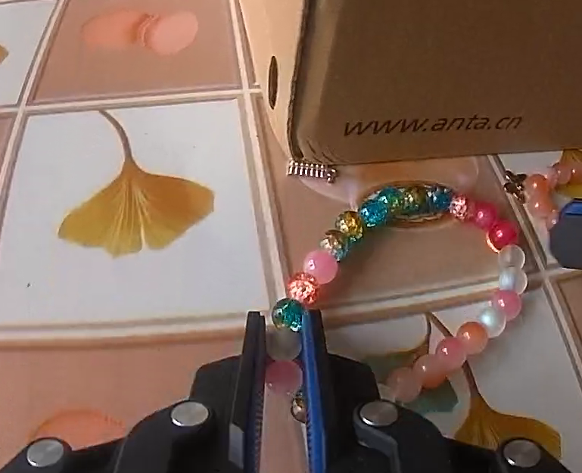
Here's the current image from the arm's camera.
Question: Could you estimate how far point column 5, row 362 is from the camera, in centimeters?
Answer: ~11.8 cm

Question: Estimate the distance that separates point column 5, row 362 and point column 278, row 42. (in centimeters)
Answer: ~13.5 cm

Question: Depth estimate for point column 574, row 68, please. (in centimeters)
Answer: ~14.2 cm

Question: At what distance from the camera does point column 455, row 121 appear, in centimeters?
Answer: ~15.9 cm

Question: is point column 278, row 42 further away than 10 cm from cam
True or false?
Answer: True

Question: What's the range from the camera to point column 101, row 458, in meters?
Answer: ~0.074 m

